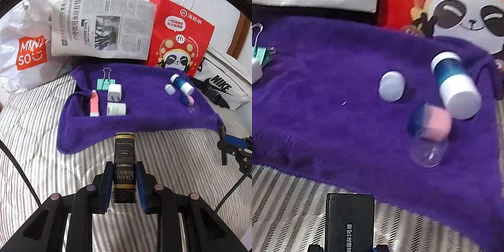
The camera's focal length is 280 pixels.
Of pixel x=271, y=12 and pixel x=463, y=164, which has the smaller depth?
The closer one is pixel x=463, y=164.
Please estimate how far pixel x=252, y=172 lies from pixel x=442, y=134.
roughly 15.8 centimeters
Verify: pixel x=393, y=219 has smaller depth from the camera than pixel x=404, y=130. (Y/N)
Y
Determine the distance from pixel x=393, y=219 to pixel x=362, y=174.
About 4.0 centimeters, straight-line.
